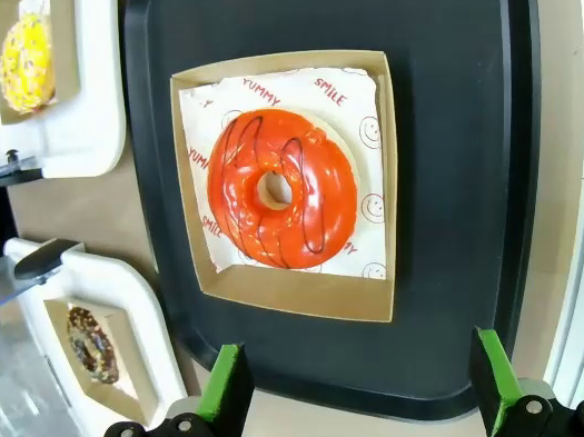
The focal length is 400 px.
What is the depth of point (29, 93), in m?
0.276
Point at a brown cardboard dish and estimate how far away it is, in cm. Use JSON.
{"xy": [318, 295], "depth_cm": 24.6}
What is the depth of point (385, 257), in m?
0.237
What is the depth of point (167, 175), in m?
0.286
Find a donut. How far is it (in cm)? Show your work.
Pixel: (298, 234)
Edges: (281, 110), (281, 267)
Size in pixels = 267 - 110 = 157 px
True size ≈ 8.8 cm
Distance = focal length × true size / size in pixels = 400 × 8.8 / 157 = 22.4 cm
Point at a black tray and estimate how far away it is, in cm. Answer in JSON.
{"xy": [449, 17], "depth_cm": 18.6}
